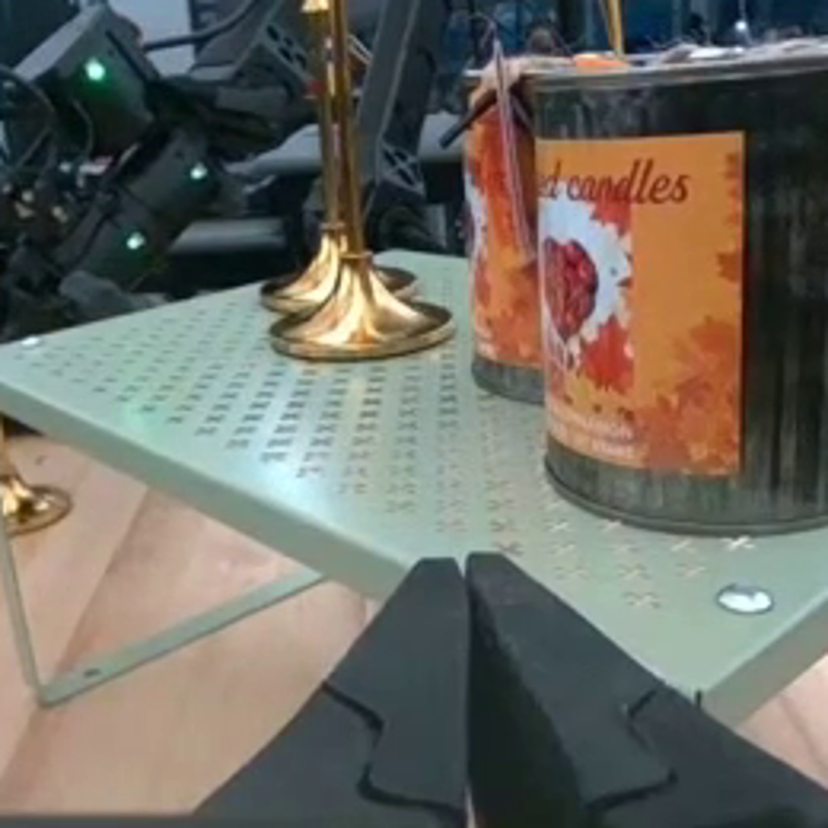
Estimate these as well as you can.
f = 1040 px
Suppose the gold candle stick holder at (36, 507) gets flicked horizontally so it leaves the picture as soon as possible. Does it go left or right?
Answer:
left
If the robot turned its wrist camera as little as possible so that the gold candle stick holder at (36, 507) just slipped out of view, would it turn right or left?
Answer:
right
